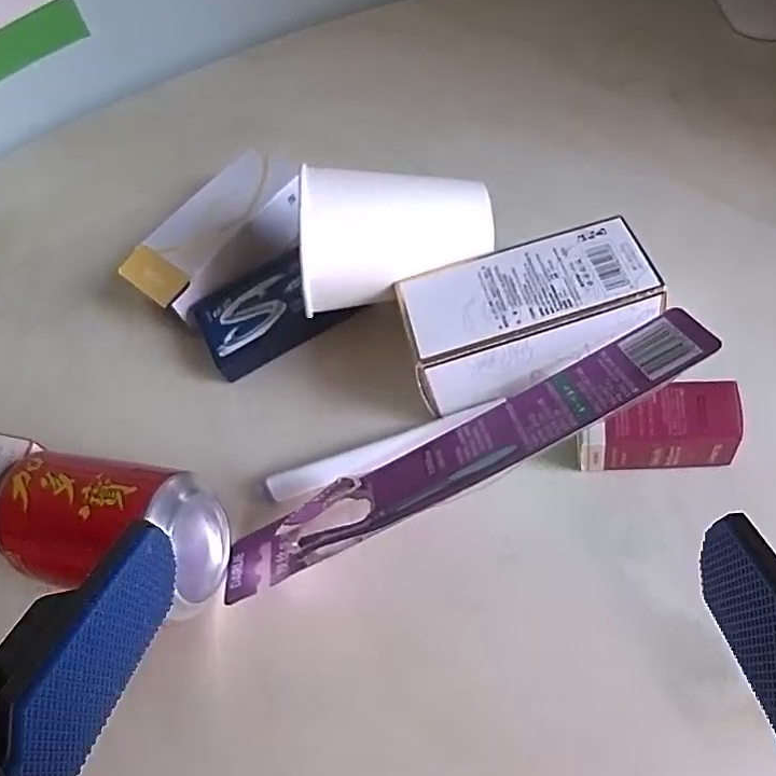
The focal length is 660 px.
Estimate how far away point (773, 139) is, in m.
0.378
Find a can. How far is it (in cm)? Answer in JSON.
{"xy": [59, 510], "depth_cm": 23.7}
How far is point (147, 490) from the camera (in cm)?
23.8
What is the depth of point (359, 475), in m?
0.283
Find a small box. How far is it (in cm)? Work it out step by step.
Location: (490, 326)
Opposite edges: (413, 350), (658, 277)
Span in pixels = sqrt((658 - 413)^2 + (350 - 277)^2) = 256 px
Physical span: about 10.7 cm
Distance from the camera = focal length * physical span / span in pixels = 660 * 10.7 / 256 = 27.6 cm
